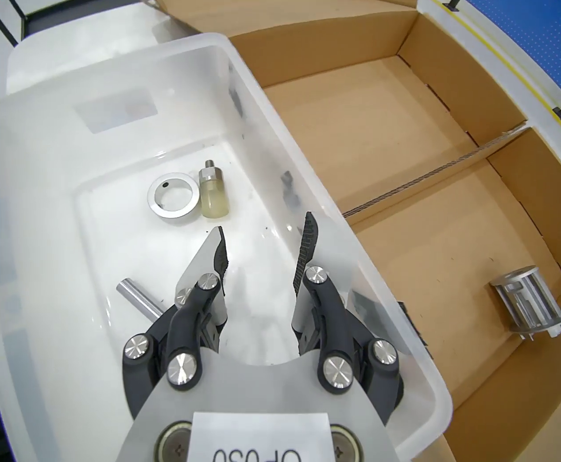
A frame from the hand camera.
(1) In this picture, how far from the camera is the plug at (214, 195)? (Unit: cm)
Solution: 19.7 cm
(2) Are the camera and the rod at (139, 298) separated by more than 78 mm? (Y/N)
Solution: Y
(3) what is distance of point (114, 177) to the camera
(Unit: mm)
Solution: 208 mm
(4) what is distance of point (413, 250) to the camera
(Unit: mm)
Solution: 239 mm
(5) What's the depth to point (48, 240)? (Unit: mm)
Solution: 180 mm
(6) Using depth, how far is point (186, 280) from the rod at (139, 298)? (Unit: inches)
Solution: 4.7 in
